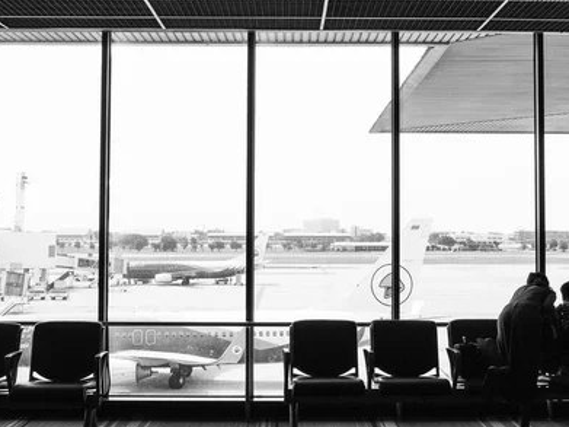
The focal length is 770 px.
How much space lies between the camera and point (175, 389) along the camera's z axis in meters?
7.12

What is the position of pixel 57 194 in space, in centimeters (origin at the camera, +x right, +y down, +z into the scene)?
(-212, -18, 726)

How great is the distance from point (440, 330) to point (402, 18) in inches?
111

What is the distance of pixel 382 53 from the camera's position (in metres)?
7.32

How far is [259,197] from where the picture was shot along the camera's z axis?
23.9 ft

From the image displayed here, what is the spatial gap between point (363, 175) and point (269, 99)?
3.72 ft

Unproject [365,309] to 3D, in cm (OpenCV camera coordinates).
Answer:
(77, 90, 721)

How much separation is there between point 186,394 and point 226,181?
6.52 feet

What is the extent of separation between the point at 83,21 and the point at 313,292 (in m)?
3.15

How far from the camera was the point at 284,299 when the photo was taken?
7.21 m

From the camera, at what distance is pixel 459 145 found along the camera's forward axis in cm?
727

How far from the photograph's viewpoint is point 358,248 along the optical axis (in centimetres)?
722

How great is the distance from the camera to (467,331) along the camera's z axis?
6660 mm

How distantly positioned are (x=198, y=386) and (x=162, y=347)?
1.61ft

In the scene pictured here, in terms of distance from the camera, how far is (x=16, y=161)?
23.9 ft

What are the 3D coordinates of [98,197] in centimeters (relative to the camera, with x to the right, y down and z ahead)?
(-174, -15, 725)

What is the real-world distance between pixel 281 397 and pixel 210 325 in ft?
3.02

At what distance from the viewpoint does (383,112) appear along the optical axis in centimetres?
723
